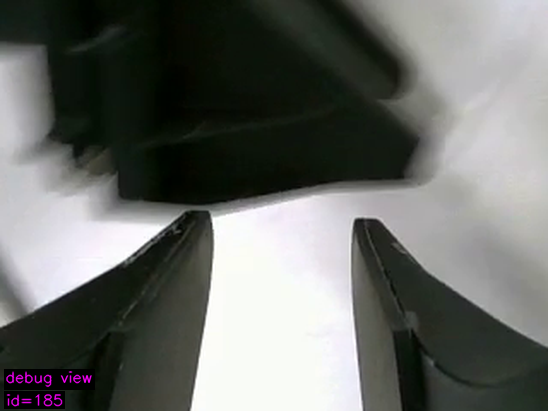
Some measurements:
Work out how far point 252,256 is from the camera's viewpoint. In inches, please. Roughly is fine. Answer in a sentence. The distance from the camera to point 252,256 comes out to 12 in.
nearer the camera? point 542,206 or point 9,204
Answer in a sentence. Of point 9,204 and point 542,206, the one nearer the lens is point 542,206.
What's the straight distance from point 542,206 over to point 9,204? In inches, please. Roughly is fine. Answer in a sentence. The distance of point 542,206 from point 9,204 is about 13 in.
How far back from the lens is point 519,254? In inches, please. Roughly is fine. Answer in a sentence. Point 519,254 is at a depth of 9 in.
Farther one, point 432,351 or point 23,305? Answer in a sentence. For point 432,351 versus point 23,305, the deeper object is point 23,305.
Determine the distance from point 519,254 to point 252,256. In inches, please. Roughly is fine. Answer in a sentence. A string stretched from point 519,254 to point 252,256 would measure 5 in.
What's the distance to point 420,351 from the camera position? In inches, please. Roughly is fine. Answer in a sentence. By my estimate, point 420,351 is 3 in from the camera.
